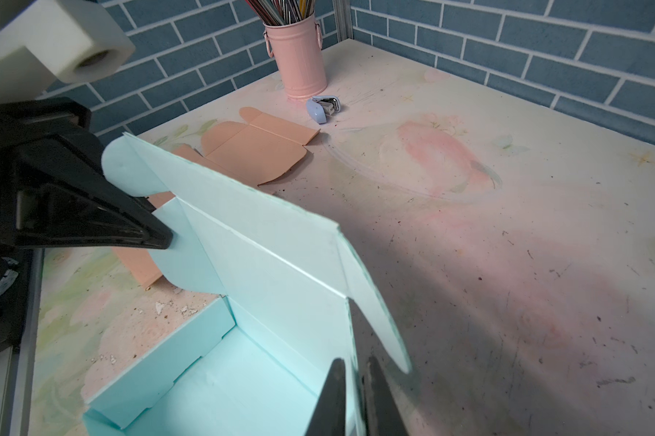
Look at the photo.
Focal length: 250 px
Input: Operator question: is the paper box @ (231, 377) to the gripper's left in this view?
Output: Yes.
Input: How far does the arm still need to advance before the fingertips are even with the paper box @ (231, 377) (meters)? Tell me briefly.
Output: Estimated 0.079m.
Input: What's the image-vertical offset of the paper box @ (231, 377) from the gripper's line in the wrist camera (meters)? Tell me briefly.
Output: Target offset 0.120m down.
